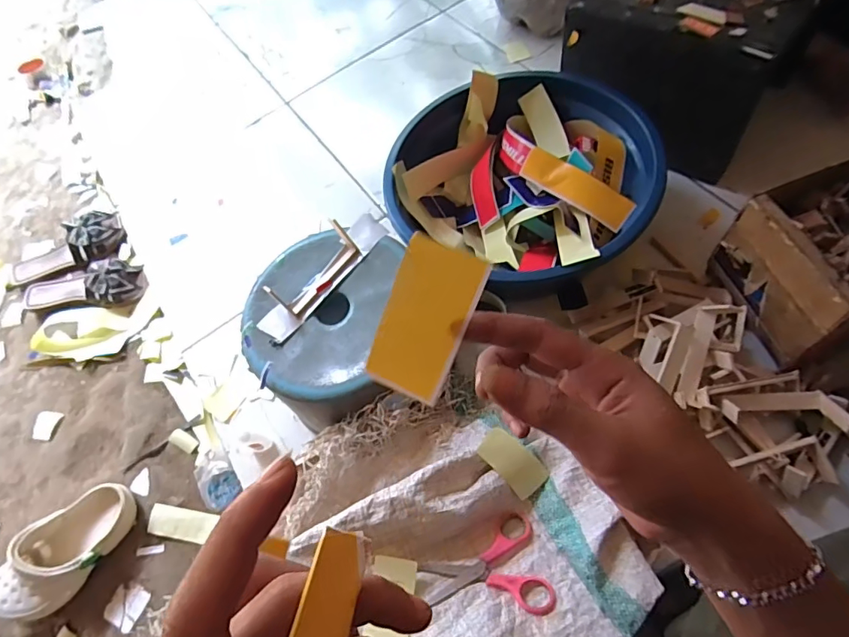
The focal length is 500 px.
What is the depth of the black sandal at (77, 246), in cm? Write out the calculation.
Opposite edges: (9, 277), (125, 232)
Real span ≈ 26.6 cm
Span in pixels = √((125 − 9)² + (277 − 232)²) = 124 px
Distance from the camera = focal length × real span ÷ span in pixels = 500 × 26.6 ÷ 124 = 107.3 cm
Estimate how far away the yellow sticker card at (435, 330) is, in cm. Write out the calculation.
Opposite edges: (454, 248), (394, 390)
Real span ≈ 7.9 cm
Span in pixels = √((454 − 394)² + (390 − 248)²) = 154 px
Distance from the camera = focal length × real span ÷ span in pixels = 500 × 7.9 ÷ 154 = 25.6 cm
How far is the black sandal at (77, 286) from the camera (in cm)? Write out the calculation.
Opposite edges: (25, 290), (146, 282)
Real span ≈ 24.6 cm
Span in pixels = √((146 − 25)² + (290 − 282)²) = 121 px
Distance from the camera = focal length × real span ÷ span in pixels = 500 × 24.6 ÷ 121 = 101.7 cm
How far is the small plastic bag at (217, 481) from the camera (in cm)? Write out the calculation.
Opposite edges: (199, 453), (226, 507)
Real span ≈ 9.6 cm
Span in pixels = √((226 − 199)² + (507 − 453)²) = 60 px
Distance from the camera = focal length × real span ÷ span in pixels = 500 × 9.6 ÷ 60 = 80.0 cm
